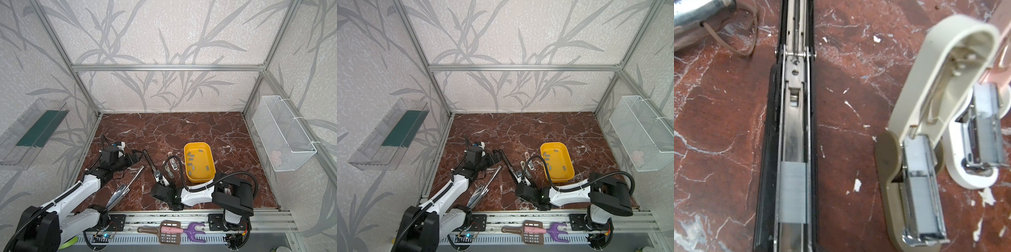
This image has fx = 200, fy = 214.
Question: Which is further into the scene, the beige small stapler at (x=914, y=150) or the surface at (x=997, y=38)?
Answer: beige small stapler at (x=914, y=150)

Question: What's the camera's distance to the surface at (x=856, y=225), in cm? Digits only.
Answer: 12.4

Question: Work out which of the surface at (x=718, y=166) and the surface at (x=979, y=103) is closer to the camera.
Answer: surface at (x=718, y=166)

